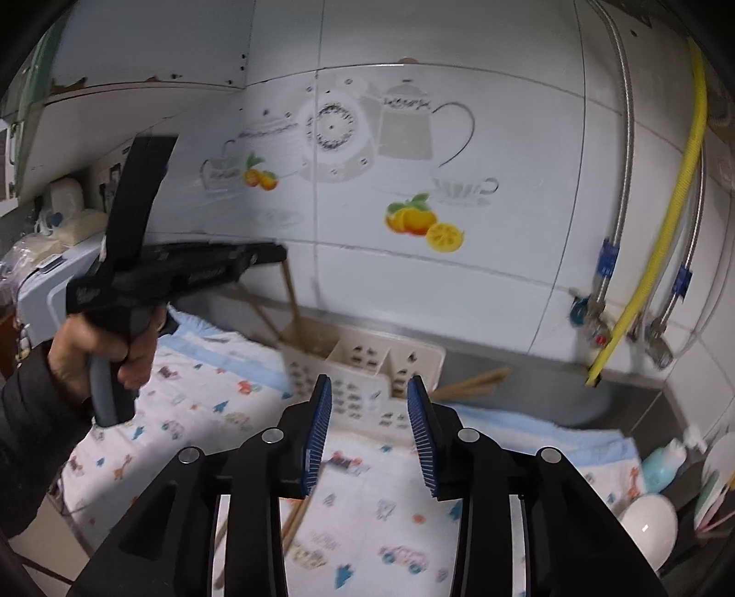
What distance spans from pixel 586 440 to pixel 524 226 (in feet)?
1.173

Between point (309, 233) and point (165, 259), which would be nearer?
point (165, 259)

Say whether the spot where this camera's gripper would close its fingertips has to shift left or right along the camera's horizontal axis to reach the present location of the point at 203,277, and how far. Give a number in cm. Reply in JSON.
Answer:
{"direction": "left", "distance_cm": 9.8}

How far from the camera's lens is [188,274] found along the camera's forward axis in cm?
13.8

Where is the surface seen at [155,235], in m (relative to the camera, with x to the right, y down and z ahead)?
(-0.491, -0.179, 0.506)

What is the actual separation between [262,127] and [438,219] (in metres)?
0.280

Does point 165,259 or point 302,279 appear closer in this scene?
point 165,259

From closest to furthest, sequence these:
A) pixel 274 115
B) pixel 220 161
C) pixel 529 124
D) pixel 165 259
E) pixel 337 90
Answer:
pixel 165 259 < pixel 529 124 < pixel 337 90 < pixel 274 115 < pixel 220 161

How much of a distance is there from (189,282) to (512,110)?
34.7cm

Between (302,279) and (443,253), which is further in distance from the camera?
(302,279)

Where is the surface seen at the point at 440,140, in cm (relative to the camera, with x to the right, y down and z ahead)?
(8.4, -19.6, 27.2)

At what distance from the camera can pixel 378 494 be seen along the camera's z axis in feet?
0.974

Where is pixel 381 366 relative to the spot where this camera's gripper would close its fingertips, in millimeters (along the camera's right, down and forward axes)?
(18, 31, 220)

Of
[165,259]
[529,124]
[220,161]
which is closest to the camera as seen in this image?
[165,259]

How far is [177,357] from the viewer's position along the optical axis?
0.477 metres

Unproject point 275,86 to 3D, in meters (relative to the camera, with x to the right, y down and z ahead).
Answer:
(-0.126, -0.314, 0.284)

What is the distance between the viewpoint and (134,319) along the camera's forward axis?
13.0cm

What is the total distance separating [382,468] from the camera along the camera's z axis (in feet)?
1.080

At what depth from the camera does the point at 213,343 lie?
0.509m

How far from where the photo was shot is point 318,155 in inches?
12.78

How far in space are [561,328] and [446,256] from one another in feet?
0.642

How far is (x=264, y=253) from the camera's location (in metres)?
0.218

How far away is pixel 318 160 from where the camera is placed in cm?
32.8

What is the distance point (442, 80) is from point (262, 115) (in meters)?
0.248

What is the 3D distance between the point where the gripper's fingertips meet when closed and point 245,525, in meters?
0.089

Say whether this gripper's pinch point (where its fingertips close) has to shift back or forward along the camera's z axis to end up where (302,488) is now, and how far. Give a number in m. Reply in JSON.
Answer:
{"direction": "back", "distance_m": 0.064}

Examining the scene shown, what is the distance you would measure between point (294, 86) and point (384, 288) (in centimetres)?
31.4
